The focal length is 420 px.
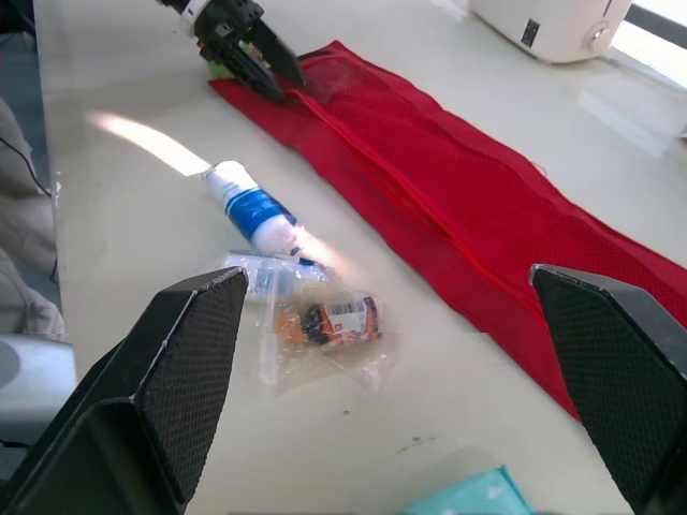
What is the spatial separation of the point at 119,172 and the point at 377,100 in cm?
25.5

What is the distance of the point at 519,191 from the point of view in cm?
36.1

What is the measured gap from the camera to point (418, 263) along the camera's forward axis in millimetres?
306

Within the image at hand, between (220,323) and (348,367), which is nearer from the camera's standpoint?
(220,323)

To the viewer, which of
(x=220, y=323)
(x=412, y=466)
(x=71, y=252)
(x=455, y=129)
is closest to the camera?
(x=220, y=323)

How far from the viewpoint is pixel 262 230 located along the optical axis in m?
0.291

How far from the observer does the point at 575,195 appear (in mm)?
389

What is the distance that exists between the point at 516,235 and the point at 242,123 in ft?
0.895

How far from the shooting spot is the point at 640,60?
0.595 m

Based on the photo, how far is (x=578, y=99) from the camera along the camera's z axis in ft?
1.691

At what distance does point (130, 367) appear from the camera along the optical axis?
0.060m

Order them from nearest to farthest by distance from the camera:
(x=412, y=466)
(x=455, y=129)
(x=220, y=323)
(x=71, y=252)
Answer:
(x=220, y=323), (x=412, y=466), (x=71, y=252), (x=455, y=129)

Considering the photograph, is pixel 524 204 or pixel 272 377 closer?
pixel 272 377

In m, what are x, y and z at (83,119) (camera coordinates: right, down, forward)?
(-0.248, -0.132, 0.392)

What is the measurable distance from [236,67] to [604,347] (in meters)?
0.421

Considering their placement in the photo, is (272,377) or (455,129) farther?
(455,129)

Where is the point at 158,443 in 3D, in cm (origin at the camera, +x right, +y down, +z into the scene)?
(-2.7, 2.7, 6.0)

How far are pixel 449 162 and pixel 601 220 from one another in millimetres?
146

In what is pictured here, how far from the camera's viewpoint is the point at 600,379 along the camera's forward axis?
0.247 ft

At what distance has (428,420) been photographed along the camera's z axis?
23.6 cm

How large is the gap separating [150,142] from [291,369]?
0.258 metres

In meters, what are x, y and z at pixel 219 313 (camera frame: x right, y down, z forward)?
(-0.026, 0.011, 0.085)

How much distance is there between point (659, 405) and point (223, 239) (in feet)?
0.947
